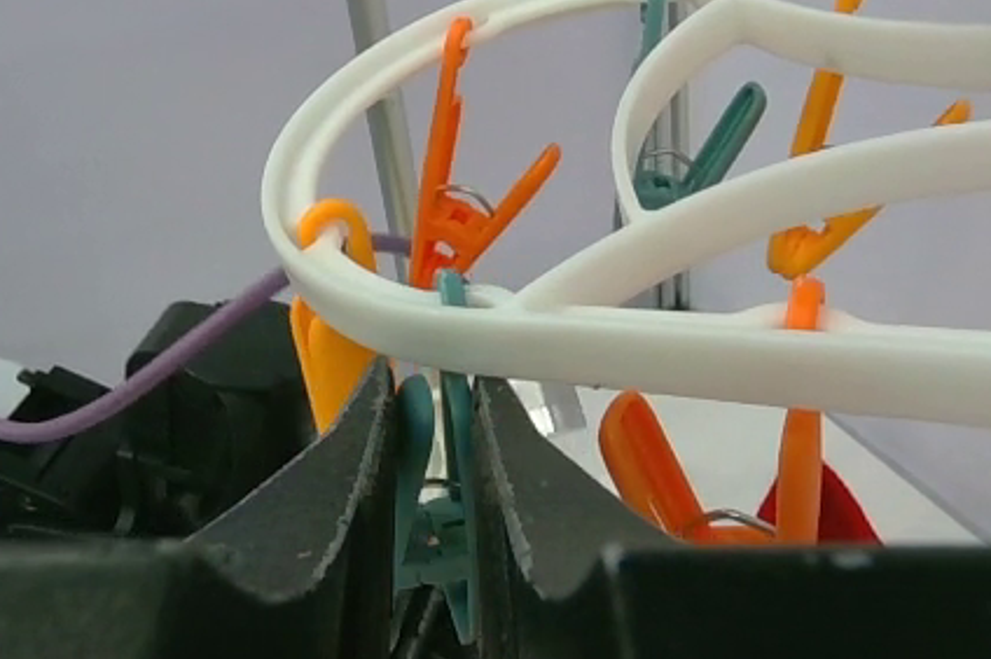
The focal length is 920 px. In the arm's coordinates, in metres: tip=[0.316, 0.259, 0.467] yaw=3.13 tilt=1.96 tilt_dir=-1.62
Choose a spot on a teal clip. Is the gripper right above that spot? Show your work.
Teal clip: at (445, 543)
Spot straight below the gripper: (435, 384)
Error right in the picture ~ 0.000 m
Error up in the picture ~ -0.015 m
Picture right, in the arm's axes = (cos(yaw), sin(yaw)) = (cos(3.13), sin(3.13)) = (-1.000, 0.012)
Picture up, in the arm's axes = (-sin(yaw), cos(yaw)) = (-0.012, -1.000)
Move = error right * picture right + error up * picture up = 0.000 * (-1.000, 0.012) + (-0.015) * (-0.012, -1.000) = (0.000, 0.015) m
Target = tip + move = (0.316, 0.259) + (0.000, 0.015) = (0.316, 0.274) m
Length of the move = sqrt(0.000**2 + 0.015**2) = 0.015 m
Lined up (within 0.02 m)? 0.015 < 0.02, so yes
